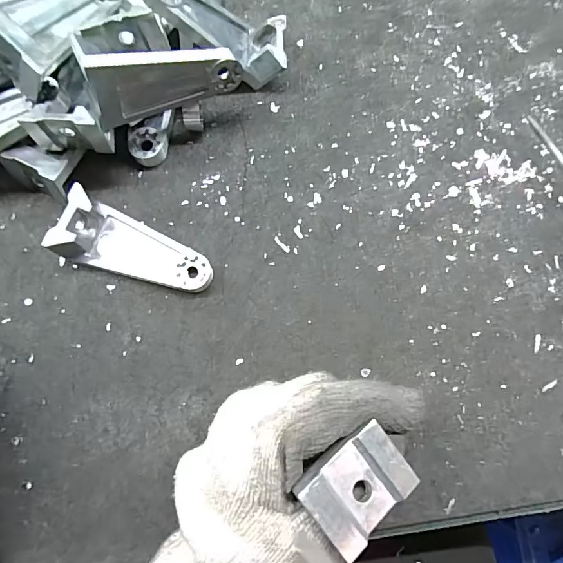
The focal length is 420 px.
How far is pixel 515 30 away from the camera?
1.071ft

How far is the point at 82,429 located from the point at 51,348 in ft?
0.18

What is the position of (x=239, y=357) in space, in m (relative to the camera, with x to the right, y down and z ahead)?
(-0.027, 0.048, 0.265)

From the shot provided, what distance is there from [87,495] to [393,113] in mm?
324

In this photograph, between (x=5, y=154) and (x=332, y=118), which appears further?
(x=332, y=118)

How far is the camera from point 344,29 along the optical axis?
0.32 m

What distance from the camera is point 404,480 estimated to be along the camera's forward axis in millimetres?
172

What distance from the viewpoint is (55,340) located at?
0.26 m

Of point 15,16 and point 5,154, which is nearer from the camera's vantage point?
point 15,16

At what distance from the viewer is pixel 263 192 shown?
29.2 cm

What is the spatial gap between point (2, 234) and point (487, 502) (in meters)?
0.35

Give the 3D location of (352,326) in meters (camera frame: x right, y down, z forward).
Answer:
(0.046, 0.029, 0.271)

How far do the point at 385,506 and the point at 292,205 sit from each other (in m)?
0.19

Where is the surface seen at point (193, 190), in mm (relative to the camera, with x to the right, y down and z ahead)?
(-61, -64, 290)

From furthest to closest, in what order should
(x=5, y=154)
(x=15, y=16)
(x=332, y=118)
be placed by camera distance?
(x=332, y=118), (x=5, y=154), (x=15, y=16)

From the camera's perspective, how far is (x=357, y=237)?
28.5 cm

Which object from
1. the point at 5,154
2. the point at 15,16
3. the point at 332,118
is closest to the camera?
the point at 15,16

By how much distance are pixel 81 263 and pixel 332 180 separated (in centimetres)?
17.9

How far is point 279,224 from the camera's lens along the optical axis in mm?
286

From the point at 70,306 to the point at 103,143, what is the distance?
0.348ft

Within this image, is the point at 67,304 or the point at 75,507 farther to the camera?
the point at 67,304

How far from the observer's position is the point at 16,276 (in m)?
0.27

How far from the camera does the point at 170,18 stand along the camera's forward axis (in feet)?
0.86
